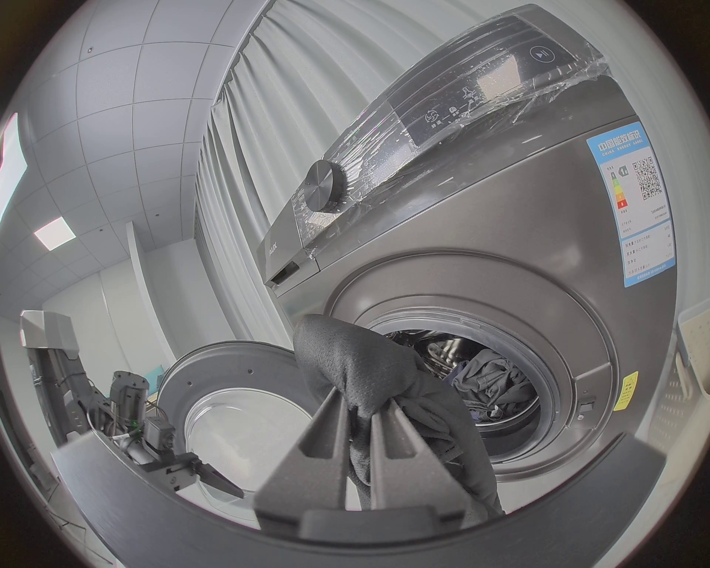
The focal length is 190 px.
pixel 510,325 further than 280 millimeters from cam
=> no
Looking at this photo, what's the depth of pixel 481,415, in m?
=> 0.307
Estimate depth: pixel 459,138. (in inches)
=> 4.3
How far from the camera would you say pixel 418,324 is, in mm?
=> 208
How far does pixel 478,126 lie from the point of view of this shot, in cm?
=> 9.7
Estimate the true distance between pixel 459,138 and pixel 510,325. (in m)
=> 0.168
